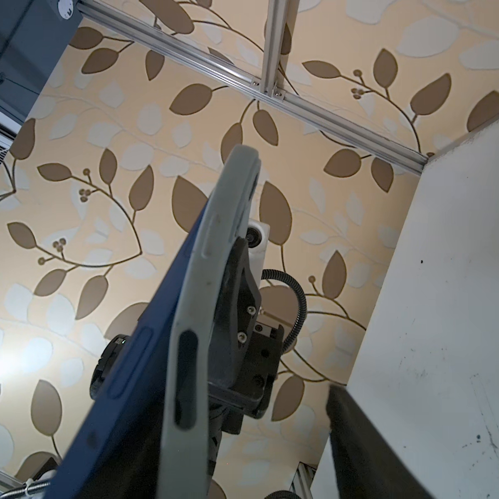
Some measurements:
How much farther forward along the gripper's pointing direction is the grey phone case at pixel 210,267 than the fingertips in millimeters?

For the fingertips to be even with the grey phone case at pixel 210,267, the arm must advance 11 millimetres.

distance left right from fingers to the grey phone case at pixel 210,267 in millimeters?

The off-center distance of the grey phone case at pixel 210,267 from the gripper centerline is 12 millimetres left.

The grey phone case at pixel 210,267: how far above or below the gripper axis, as the wrist camera sees it in millimeters?

Looking through the wrist camera, the vertical separation between the gripper's forward line and the grey phone case at pixel 210,267 is 44 millimetres up.

